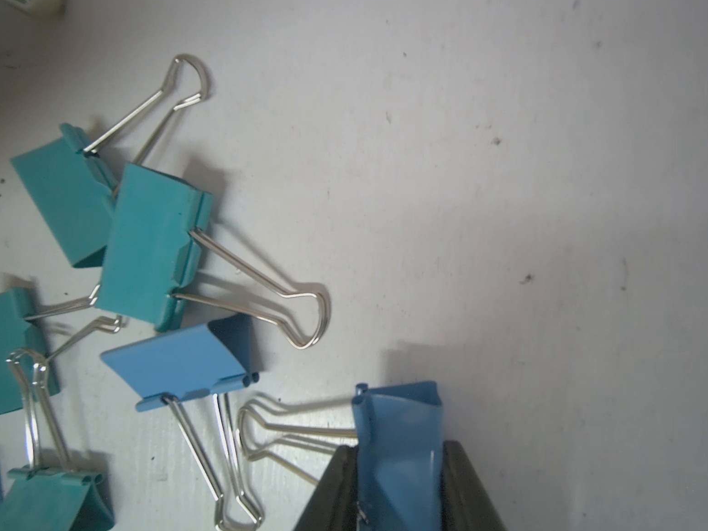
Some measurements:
- How far does the camera sit from the spot at (x=362, y=362)?
[A] 10 cm
[B] 5 cm
[C] 3 cm
- A
- How far does the camera sit from the spot at (x=589, y=421)?
[A] 5 cm
[B] 8 cm
- B
- How far does the camera sit from the spot at (x=543, y=57)?
[A] 4 cm
[B] 8 cm
- B
- How far does the camera sit from the spot at (x=190, y=96)?
[A] 1 cm
[B] 12 cm
[C] 6 cm
[D] 3 cm
- B
